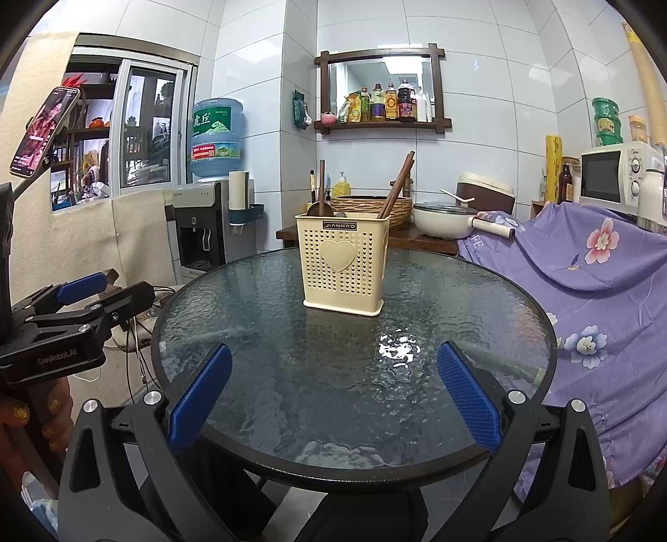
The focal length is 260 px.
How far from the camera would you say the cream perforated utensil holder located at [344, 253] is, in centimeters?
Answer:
38.7 centimeters
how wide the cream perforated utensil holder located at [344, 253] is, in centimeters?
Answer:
13.4 centimeters
